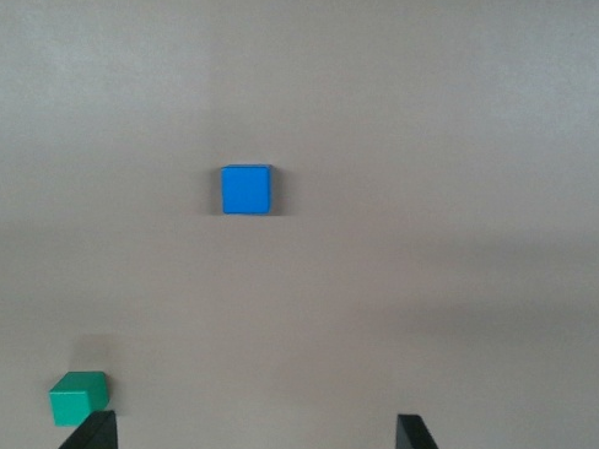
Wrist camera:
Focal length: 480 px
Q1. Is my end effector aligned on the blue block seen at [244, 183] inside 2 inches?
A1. no

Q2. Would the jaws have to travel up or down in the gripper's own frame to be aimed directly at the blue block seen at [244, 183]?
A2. up

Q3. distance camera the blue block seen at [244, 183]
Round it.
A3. about 20 inches

